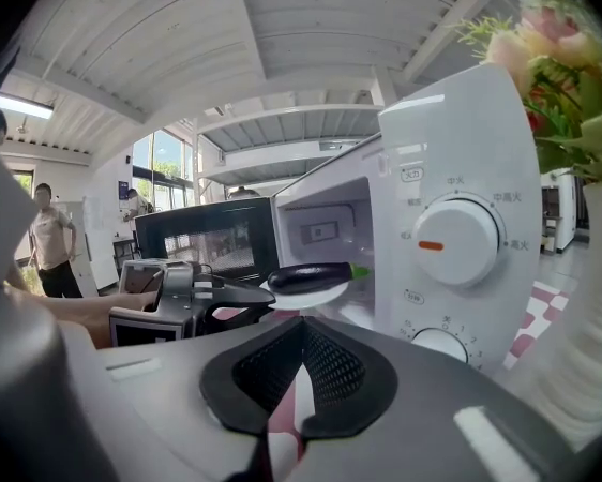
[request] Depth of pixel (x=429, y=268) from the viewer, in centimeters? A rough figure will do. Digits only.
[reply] 6
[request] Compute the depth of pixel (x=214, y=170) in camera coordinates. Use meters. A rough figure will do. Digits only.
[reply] 1.19
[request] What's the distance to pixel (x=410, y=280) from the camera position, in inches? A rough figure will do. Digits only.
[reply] 3
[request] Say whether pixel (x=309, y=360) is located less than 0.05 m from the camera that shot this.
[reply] nope
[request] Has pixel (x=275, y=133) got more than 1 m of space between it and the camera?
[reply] yep
